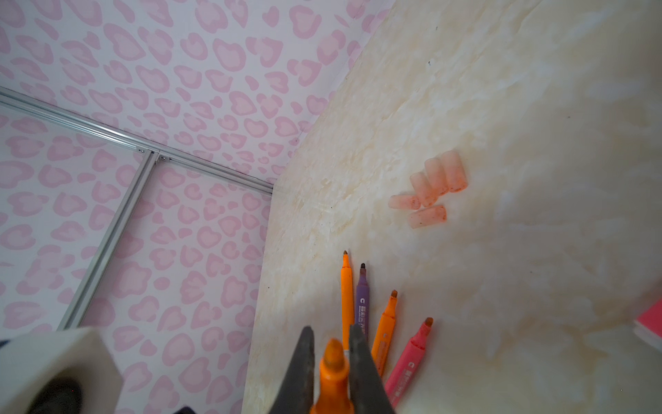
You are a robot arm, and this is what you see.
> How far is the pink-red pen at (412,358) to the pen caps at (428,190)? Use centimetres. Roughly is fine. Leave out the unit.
15
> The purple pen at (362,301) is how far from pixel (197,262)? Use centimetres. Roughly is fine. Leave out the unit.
63
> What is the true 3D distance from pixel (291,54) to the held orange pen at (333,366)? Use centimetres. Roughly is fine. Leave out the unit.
60
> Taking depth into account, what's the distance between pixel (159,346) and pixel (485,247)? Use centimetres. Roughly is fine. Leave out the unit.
76
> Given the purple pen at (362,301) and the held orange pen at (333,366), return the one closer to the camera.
held orange pen
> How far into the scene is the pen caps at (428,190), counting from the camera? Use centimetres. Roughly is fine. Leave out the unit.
23
